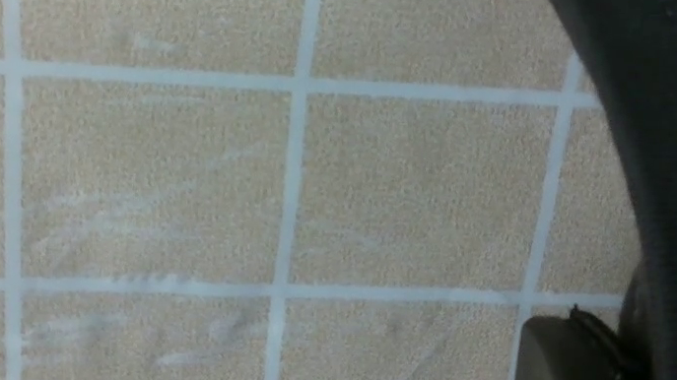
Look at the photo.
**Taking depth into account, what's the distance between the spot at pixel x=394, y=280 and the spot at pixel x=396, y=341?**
1.3cm

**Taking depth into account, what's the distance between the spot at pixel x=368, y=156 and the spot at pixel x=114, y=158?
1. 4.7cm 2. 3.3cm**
1

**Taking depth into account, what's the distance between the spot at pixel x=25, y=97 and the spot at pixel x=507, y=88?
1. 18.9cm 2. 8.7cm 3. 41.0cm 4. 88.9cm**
2

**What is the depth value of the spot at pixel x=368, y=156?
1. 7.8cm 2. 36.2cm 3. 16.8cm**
3

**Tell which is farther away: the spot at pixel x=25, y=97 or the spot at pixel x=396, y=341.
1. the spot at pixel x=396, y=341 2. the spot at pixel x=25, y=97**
1

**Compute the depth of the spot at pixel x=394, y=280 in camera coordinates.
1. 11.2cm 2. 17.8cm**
2

